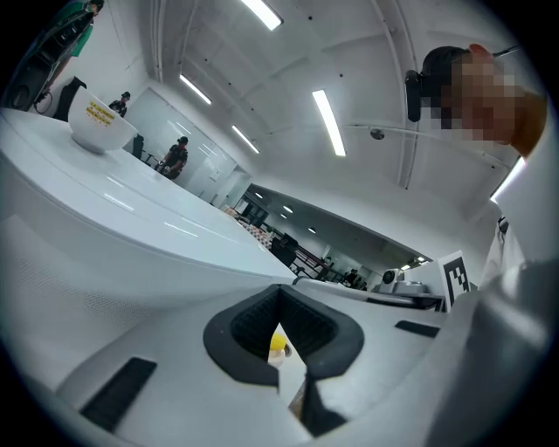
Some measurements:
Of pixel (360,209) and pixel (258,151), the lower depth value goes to pixel (360,209).
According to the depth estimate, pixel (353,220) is 2.8 metres from the camera.
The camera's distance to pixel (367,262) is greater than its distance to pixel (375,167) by 1.7 metres.
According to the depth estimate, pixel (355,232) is 4.3 metres from the camera.
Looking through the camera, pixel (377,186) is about 2.7 metres away.
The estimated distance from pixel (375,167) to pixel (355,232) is 2.5 metres.
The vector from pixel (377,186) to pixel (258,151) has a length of 3.7 metres.
